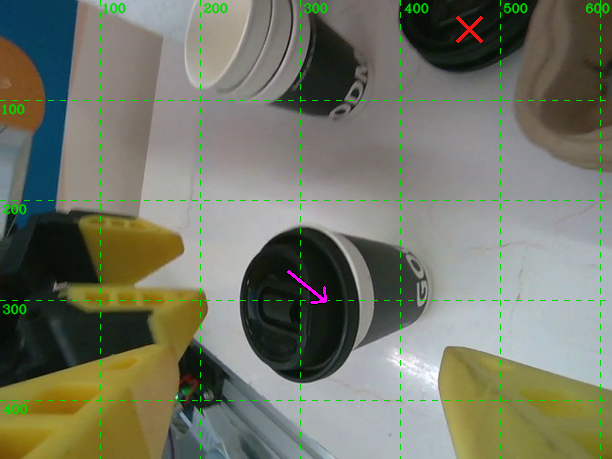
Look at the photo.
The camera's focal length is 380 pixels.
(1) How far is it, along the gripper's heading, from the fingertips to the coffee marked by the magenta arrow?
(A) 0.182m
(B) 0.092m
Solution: (B)
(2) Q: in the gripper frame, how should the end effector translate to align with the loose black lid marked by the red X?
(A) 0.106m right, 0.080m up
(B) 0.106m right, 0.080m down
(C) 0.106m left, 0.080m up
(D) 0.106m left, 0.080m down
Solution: (A)
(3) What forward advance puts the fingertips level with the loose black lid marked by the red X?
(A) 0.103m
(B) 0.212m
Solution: (B)
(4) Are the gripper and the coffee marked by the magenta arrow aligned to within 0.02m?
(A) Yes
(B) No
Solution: (B)
